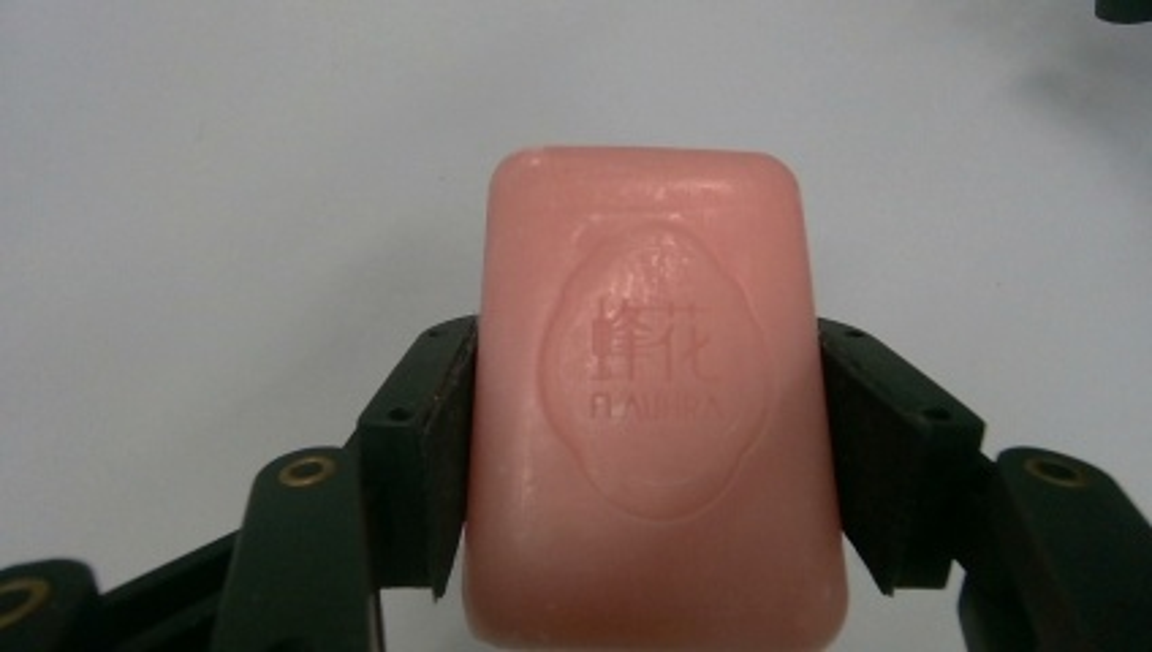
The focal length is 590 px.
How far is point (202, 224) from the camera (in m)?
0.18
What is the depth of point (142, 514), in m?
0.15
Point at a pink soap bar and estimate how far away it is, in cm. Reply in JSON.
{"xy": [653, 533], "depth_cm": 7.5}
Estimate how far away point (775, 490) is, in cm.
7.7
